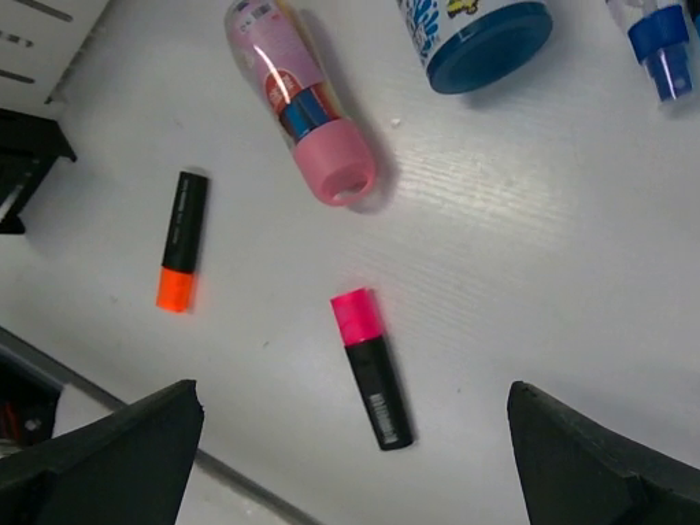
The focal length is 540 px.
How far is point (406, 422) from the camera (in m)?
0.340
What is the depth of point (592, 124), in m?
0.279
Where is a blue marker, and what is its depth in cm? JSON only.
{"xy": [660, 30], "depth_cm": 24.2}
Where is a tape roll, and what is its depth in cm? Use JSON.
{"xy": [480, 23], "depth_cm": 23.9}
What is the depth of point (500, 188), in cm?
30.3
